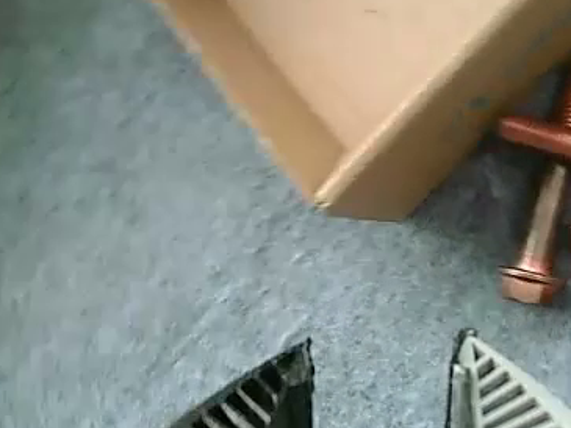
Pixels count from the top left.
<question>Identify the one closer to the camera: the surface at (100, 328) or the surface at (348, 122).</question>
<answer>The closer one is the surface at (348, 122).</answer>
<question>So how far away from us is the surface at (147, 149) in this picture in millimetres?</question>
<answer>Roughly 305 mm from the viewpoint.</answer>
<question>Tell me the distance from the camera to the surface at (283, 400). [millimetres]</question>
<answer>It's roughly 114 mm from the lens.</answer>
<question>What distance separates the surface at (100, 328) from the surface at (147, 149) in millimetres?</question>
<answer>roughly 82 mm</answer>
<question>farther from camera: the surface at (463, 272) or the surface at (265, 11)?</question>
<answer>My answer is the surface at (265, 11).</answer>
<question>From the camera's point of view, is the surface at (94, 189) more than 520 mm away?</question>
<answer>no</answer>
